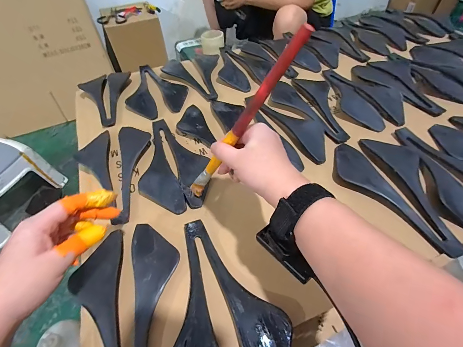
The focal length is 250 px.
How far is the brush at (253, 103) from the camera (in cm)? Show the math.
Edge pixels: (310, 25), (193, 193)
True span across the view: about 24.8 cm
Span in pixels = sqrt((310 - 193)^2 + (193 - 25)^2) = 205 px
Distance from the camera = focal length * true span / span in pixels = 250 * 24.8 / 205 = 30.2 cm
